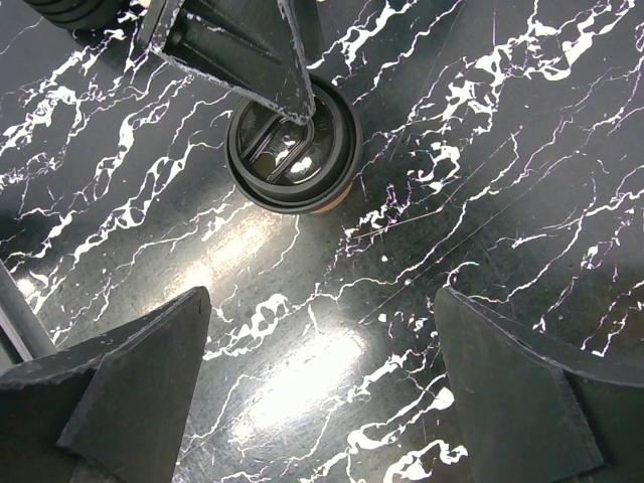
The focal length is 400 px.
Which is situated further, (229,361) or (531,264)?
(229,361)

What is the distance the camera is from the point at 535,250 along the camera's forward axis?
1.028ft

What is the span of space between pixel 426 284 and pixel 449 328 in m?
0.194

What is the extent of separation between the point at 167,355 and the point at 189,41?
0.142m

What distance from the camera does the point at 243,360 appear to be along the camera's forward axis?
0.340 m

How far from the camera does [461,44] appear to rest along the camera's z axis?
1.095 ft

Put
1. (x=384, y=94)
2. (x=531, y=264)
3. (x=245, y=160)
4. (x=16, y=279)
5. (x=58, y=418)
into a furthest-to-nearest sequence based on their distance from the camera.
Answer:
(x=16, y=279) > (x=384, y=94) > (x=531, y=264) > (x=245, y=160) > (x=58, y=418)

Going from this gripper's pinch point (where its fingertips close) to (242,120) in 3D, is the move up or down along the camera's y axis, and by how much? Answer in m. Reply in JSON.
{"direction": "up", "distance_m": 0.096}

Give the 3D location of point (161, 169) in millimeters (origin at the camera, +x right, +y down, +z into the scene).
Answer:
(-152, -71, 364)

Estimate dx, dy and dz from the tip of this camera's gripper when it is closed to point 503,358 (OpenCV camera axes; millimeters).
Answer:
(44, 7, -56)

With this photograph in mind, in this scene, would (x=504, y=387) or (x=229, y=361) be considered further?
(x=229, y=361)

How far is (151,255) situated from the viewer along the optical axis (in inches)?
14.13

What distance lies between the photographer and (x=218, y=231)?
1.153 ft

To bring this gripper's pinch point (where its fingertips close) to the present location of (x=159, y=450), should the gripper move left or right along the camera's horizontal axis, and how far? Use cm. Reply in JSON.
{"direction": "left", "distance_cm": 4.2}

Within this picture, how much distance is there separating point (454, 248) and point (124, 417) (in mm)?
282

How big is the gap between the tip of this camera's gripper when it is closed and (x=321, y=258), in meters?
0.188

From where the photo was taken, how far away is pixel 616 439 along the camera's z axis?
0.191 ft

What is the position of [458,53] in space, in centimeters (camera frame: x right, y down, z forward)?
(11.3, -16.4, 33.3)

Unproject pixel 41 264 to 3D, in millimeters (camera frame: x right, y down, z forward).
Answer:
(-273, 18, 374)

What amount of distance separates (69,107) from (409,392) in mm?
413

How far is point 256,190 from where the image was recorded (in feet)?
0.813

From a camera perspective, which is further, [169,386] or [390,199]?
[390,199]

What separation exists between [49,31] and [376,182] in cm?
36.3

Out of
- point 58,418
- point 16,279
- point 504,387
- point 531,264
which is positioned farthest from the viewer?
point 16,279

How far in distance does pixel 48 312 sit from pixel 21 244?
0.241ft

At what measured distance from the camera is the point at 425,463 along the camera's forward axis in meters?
0.313

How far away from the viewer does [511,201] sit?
319 millimetres
